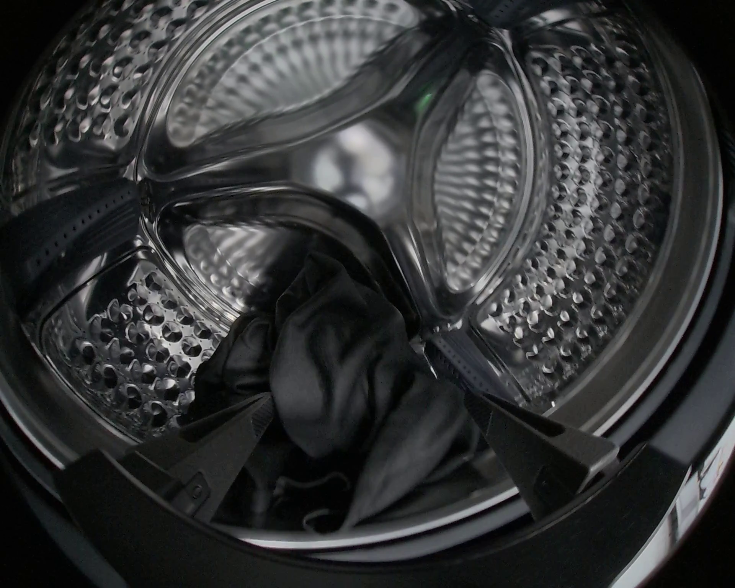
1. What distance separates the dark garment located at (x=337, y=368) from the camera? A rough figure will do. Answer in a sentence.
The dark garment located at (x=337, y=368) sits about 97 millimetres away.
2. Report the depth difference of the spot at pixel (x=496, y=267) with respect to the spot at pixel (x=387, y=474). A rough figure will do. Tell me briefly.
173 millimetres farther.
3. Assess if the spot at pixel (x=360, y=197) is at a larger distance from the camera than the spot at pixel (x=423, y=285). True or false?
False.
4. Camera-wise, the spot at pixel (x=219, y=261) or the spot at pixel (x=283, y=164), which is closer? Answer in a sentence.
That's the spot at pixel (x=283, y=164).
